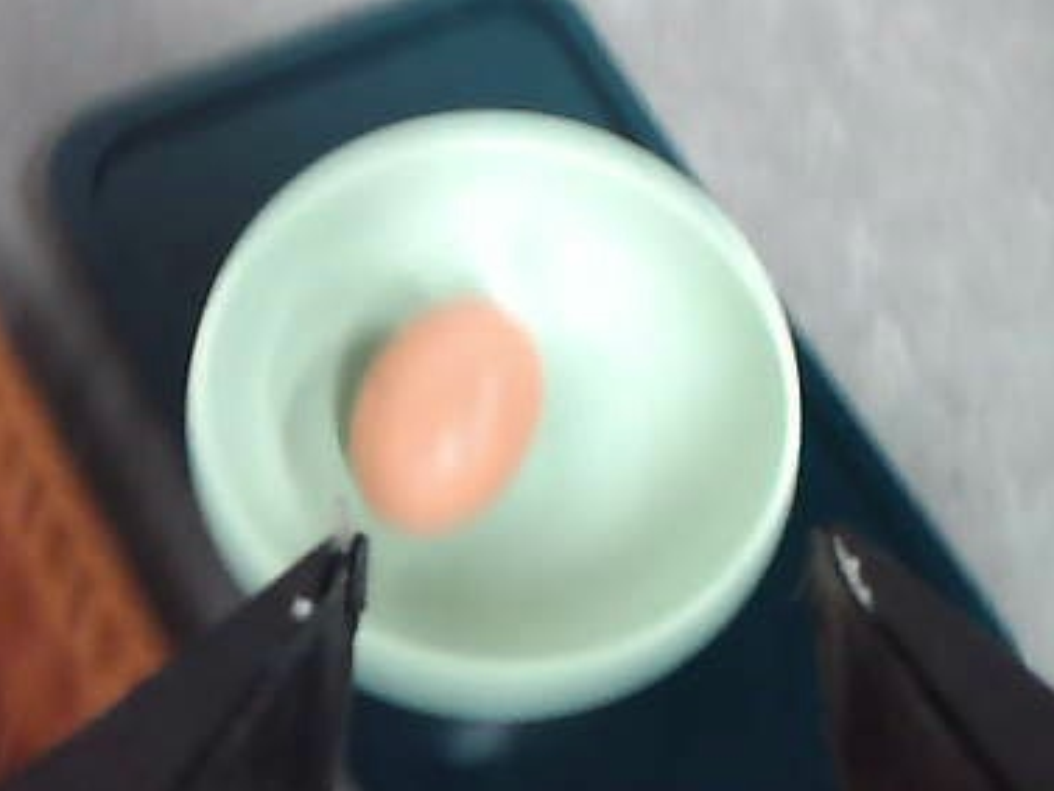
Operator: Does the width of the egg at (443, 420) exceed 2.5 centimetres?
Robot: Yes
